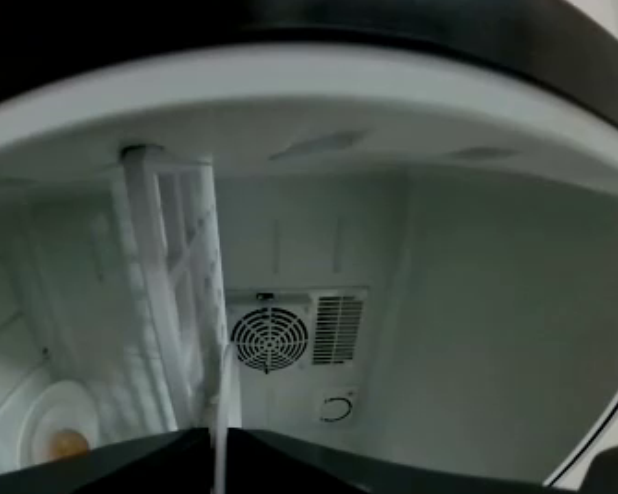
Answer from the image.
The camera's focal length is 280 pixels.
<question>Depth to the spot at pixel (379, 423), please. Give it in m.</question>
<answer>0.293</answer>
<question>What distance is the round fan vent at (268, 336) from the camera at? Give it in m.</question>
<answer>0.266</answer>
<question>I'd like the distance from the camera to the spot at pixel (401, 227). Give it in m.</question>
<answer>0.272</answer>
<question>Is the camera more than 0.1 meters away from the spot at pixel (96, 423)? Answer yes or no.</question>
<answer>Yes.</answer>
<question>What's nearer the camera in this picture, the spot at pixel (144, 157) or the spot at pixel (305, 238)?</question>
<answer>spot at pixel (144, 157)</answer>
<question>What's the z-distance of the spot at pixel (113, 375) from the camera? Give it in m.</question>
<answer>0.251</answer>
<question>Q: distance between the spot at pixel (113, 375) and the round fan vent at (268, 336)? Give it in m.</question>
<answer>0.200</answer>
